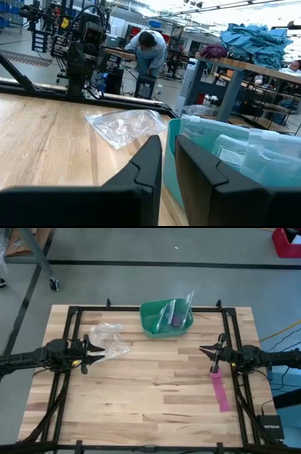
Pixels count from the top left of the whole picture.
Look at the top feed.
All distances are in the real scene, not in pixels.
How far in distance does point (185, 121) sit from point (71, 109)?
0.44 metres

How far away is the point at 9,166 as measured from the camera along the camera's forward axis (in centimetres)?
34.5

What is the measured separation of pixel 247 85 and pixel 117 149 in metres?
2.29

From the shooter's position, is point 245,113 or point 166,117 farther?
point 245,113

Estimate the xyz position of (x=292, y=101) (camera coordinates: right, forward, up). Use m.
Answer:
(1.684, 2.480, 0.137)

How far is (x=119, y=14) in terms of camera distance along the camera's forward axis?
4920 mm

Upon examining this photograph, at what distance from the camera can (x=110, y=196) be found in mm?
35

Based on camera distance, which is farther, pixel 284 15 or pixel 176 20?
pixel 176 20

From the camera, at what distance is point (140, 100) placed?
0.89m

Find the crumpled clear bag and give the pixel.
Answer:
[125,126]

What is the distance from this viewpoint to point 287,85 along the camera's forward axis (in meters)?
2.44

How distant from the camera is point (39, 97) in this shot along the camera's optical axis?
67.8 centimetres

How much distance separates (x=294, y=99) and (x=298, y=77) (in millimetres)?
1064

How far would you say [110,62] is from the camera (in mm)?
601

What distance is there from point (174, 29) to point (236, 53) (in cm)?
384.4

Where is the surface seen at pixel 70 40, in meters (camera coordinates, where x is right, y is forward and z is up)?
(-0.212, 0.541, 0.191)

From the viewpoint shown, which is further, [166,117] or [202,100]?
[202,100]

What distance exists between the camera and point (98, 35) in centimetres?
56.3
